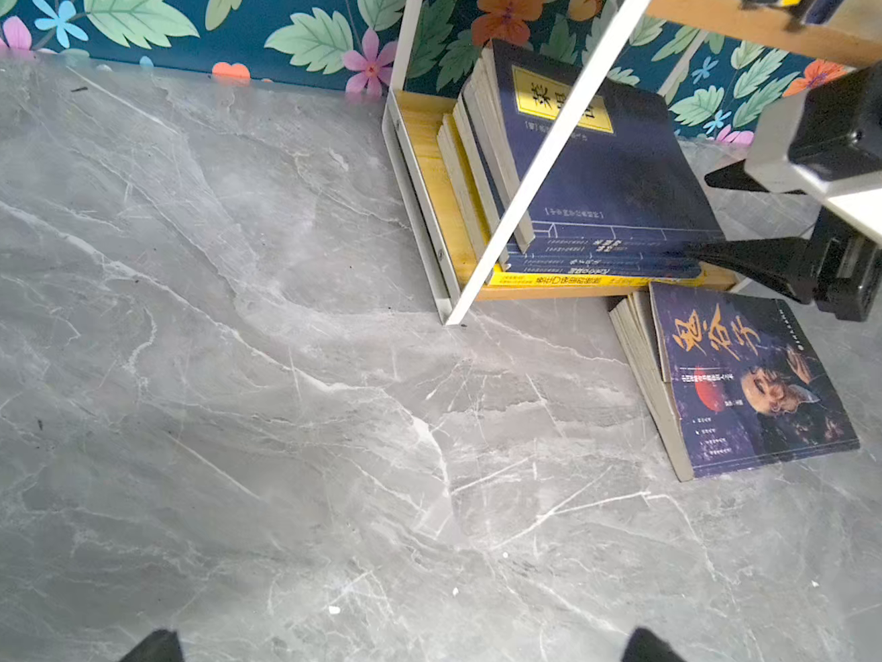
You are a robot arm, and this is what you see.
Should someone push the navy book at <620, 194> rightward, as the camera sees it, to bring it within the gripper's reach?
No.
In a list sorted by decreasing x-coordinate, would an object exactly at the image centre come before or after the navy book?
After.
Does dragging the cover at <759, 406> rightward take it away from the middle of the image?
Yes.
